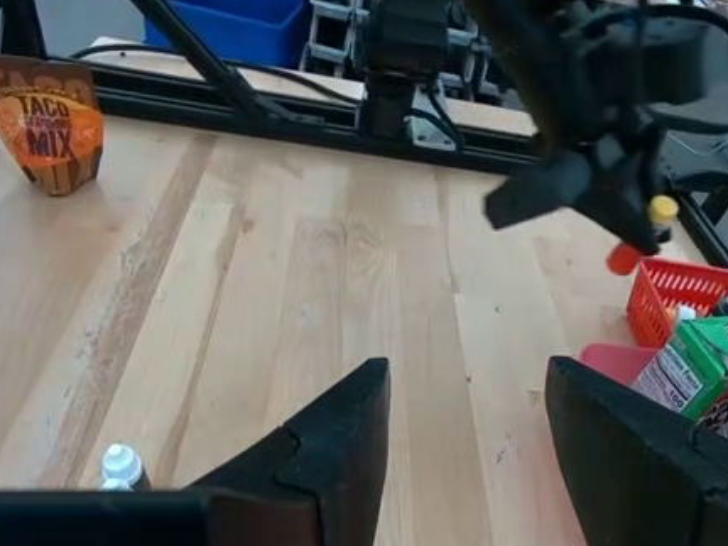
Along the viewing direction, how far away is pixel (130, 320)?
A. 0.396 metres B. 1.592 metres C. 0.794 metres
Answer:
A
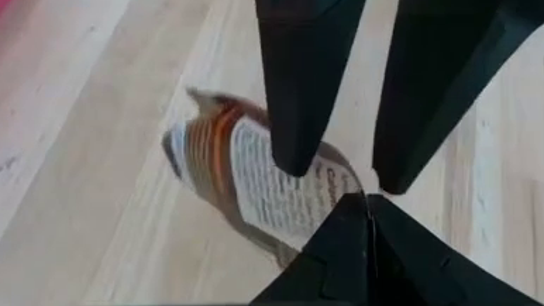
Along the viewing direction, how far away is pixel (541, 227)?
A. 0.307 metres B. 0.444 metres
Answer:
A
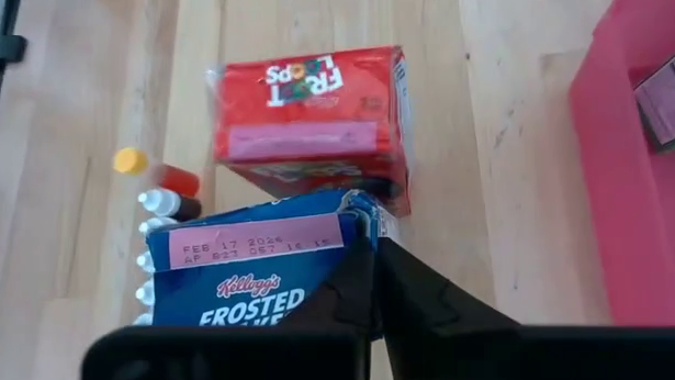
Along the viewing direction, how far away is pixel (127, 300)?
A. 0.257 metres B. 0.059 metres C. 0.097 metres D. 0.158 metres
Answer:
A
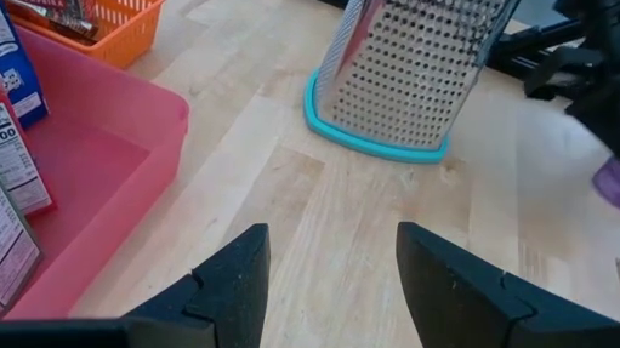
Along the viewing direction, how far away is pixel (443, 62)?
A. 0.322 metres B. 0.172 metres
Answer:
A
